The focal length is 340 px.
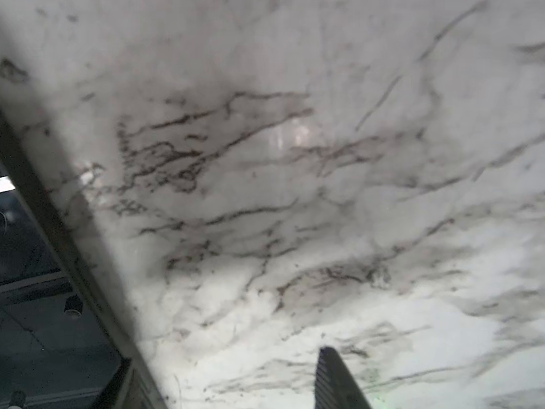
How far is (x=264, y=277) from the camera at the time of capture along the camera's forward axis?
0.094m

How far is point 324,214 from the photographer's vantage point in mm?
86

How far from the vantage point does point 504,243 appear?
4.16 inches

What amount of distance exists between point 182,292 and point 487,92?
0.082 meters

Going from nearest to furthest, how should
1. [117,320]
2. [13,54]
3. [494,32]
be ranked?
[13,54]
[494,32]
[117,320]

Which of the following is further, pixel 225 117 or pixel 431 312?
pixel 431 312

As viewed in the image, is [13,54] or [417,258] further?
[417,258]

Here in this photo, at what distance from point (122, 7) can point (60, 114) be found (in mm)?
22

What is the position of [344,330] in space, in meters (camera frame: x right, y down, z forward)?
(0.021, 0.037, 0.116)

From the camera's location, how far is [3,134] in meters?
0.054

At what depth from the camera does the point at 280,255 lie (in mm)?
91

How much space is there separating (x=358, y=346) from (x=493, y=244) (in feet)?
0.162

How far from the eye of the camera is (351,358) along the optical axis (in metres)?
0.126

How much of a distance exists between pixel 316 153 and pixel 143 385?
9.3 cm

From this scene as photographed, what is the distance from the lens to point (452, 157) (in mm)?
84

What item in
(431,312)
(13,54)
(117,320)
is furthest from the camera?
(431,312)

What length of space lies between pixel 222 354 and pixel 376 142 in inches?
3.05

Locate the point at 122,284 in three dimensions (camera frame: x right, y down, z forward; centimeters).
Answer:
(-4.0, 2.0, 8.5)

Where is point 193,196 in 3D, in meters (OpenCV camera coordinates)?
(-0.018, -0.002, 0.074)

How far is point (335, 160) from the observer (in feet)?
0.254

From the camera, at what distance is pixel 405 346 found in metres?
0.128

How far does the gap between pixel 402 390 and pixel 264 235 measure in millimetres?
99

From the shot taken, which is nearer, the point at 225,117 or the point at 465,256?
the point at 225,117
